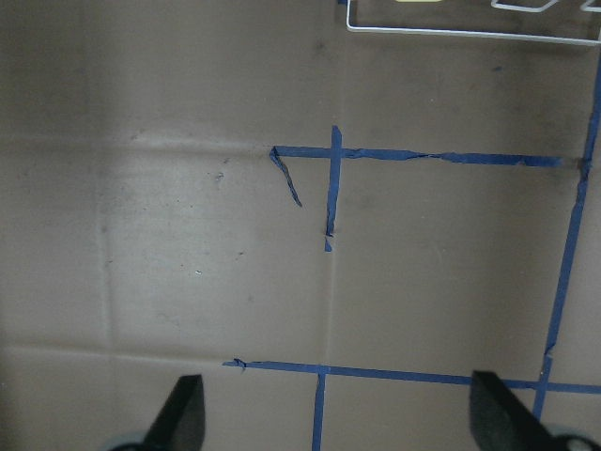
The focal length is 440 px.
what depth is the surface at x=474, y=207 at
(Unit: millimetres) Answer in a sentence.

The surface at x=474, y=207 sits about 434mm away.

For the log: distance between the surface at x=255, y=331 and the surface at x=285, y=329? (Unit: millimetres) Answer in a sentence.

I get 34mm.

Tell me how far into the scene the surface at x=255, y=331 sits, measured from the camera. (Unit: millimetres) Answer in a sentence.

I'd estimate 485mm.

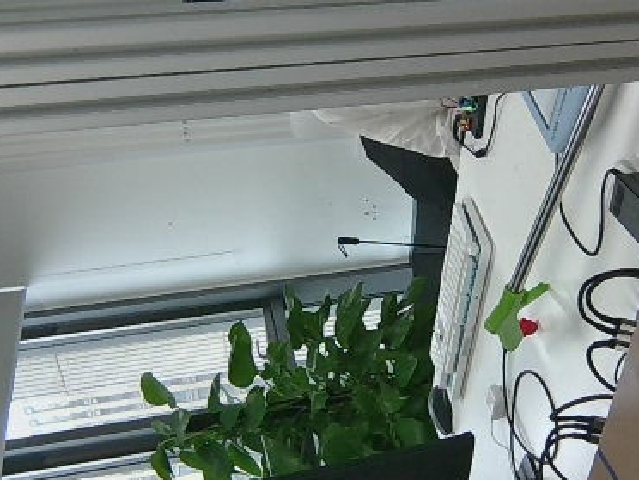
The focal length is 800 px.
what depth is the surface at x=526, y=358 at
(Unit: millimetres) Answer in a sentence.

The surface at x=526, y=358 sits about 1194mm away.

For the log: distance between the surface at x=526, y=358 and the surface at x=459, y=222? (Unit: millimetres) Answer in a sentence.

I get 269mm.

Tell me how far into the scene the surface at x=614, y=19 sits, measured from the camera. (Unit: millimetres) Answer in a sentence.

I'd estimate 488mm.

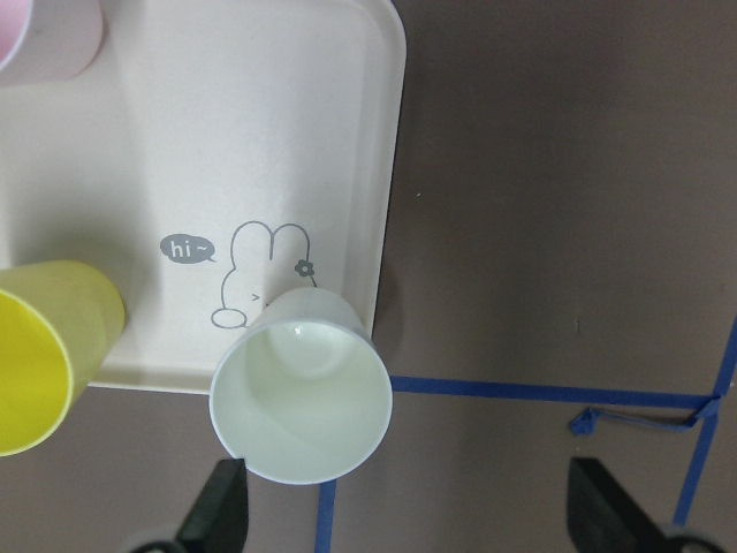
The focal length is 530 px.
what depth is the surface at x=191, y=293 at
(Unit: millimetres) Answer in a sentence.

The surface at x=191, y=293 sits about 296mm away.

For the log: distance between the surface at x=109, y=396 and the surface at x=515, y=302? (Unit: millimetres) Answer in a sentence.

I get 242mm.

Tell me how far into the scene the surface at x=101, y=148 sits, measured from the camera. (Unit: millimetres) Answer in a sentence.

I'd estimate 273mm.

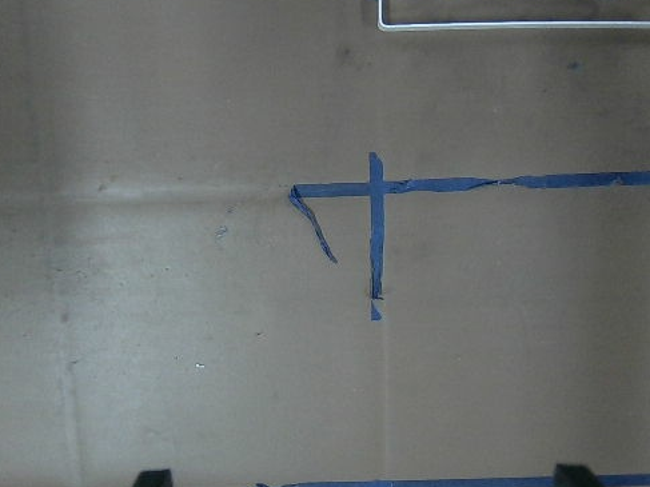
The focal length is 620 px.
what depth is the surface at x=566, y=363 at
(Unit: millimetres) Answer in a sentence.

The surface at x=566, y=363 sits about 484mm away.

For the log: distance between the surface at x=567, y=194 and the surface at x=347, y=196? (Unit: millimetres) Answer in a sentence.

I get 164mm.

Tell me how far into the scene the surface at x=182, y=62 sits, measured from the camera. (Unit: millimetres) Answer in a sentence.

I'd estimate 454mm.

